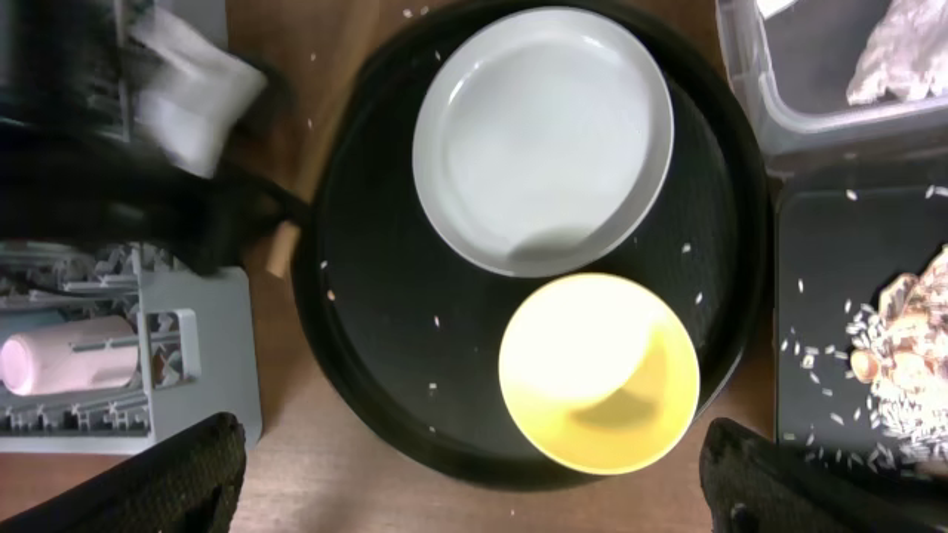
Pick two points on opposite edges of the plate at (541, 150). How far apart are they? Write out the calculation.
Real size ≈ 18.5 cm
Edge pixels: (414, 142), (671, 142)
Size in the image = 671 − 414 = 257 px
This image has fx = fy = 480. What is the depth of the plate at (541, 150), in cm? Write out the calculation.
Depth = focal length × real size ÷ size in the image = 480 × 18.5 ÷ 257 = 34.6 cm
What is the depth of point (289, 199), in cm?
34.3
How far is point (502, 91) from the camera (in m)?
0.362
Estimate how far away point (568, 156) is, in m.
0.345
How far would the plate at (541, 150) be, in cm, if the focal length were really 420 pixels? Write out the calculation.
Depth = focal length × real size ÷ size in the image = 420 × 18.5 ÷ 257 = 30.2 cm
